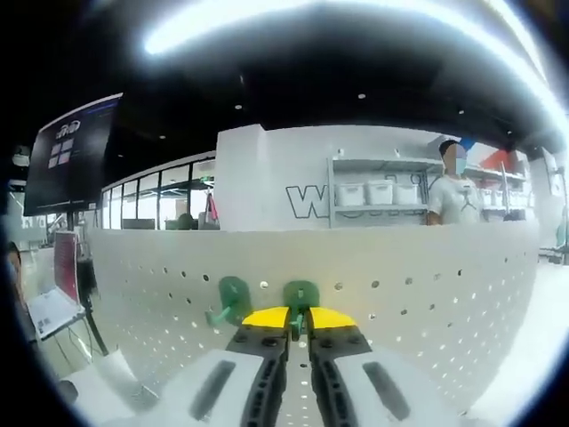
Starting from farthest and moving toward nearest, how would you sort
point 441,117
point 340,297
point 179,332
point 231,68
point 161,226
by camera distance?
point 161,226
point 441,117
point 231,68
point 179,332
point 340,297

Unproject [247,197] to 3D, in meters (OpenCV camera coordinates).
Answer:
(-0.686, -0.293, 2.583)

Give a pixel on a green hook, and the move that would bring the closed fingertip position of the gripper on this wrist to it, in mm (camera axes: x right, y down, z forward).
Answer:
(300, 298), offset (-8, -1, -8)

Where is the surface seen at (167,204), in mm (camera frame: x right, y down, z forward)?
(-2974, -336, 3601)

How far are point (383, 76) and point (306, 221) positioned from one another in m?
2.201

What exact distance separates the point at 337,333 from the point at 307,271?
0.049m

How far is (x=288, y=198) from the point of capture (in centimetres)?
268.9

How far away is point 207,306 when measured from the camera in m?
0.133

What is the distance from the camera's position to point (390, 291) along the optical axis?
0.112 m

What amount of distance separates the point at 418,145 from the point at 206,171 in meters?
3.924

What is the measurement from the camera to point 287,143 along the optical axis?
8.830ft

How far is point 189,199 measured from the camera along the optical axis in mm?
3482

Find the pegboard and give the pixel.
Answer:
[400,294]

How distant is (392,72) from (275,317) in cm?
242.9

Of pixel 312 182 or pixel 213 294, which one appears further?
pixel 312 182

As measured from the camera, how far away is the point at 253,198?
2572 millimetres

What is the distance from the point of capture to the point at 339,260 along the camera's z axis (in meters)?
0.118

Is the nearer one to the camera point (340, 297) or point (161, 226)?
point (340, 297)

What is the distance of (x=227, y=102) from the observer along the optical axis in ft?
6.830
